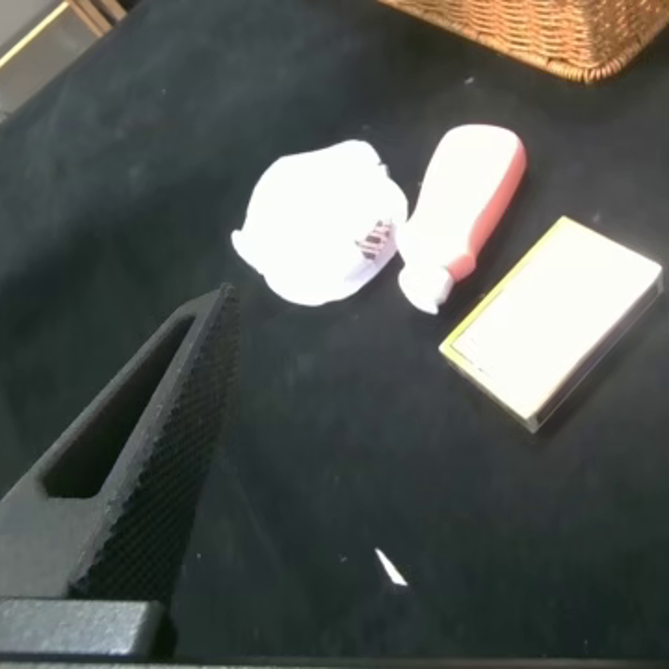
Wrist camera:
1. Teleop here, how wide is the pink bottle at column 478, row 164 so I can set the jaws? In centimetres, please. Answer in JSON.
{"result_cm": 4.7}
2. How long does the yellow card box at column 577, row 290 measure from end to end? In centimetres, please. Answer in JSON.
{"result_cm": 9.6}
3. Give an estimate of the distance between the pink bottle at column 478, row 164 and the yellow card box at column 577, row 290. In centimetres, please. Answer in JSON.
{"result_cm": 9.8}
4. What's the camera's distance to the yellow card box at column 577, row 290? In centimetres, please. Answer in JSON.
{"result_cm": 28.9}
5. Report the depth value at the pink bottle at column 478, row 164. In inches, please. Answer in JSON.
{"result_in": 13.3}
